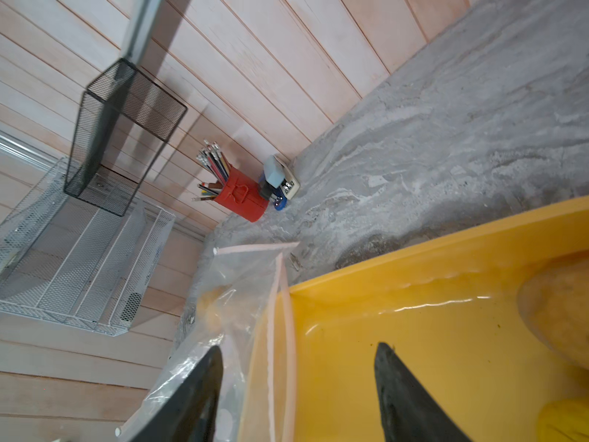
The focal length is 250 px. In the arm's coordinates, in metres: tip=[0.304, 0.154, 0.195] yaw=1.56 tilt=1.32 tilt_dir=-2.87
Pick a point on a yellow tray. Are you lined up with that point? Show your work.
Yellow tray: at (429, 298)
Where the gripper would land, going straight down: (483, 407)
Error right in the image ≈ -0.010 m
Error up in the image ≈ 0.083 m
Image right, in the arm's axes = (cos(yaw), sin(yaw)) = (cos(1.56), sin(1.56)) = (0.011, 1.000)
Image up, in the arm's axes = (-sin(yaw), cos(yaw)) = (-1.000, 0.011)
Move = error right · image right + error up · image up = -0.010 · (0.011, 1.000) + 0.083 · (-1.000, 0.011) = (-0.083, -0.009) m
New position = tip + move = (0.304, 0.154) + (-0.083, -0.009) = (0.221, 0.145) m
Length of the move = √((-0.083)² + (-0.009)²) = 0.083 m
Lined up (within 0.02 m)? 0.083 ≥ 0.02, so no
